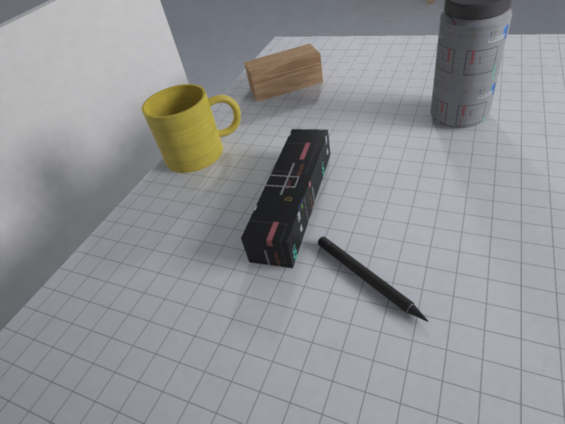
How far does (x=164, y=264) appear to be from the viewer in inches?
16.59

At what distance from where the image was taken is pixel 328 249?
1.279ft

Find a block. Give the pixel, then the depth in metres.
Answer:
(284, 72), 0.624 metres

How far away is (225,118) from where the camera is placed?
621 mm

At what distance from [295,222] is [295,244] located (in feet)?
0.074

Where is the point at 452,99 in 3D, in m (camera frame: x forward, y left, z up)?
(0.481, -0.204, 0.135)

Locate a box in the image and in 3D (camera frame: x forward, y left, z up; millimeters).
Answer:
[287,200], at (404, -5, 12)

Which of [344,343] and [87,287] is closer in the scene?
[344,343]

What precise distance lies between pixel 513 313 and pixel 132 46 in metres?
0.832

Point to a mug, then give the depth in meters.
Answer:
(188,128), 0.491 meters

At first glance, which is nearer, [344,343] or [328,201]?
[344,343]

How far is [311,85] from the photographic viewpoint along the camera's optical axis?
0.651 metres

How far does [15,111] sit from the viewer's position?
638 millimetres

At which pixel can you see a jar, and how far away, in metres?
(469, 60), 0.442 metres

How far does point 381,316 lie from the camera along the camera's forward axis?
338 millimetres

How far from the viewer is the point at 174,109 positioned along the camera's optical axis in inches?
21.75

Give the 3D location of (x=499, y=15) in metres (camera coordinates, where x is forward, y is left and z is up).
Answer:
(0.415, -0.225, 0.203)

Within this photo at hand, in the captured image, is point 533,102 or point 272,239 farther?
point 533,102

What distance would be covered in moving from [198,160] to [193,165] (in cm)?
1.0

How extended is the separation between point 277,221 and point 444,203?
17.8cm

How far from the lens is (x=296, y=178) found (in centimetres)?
42.7
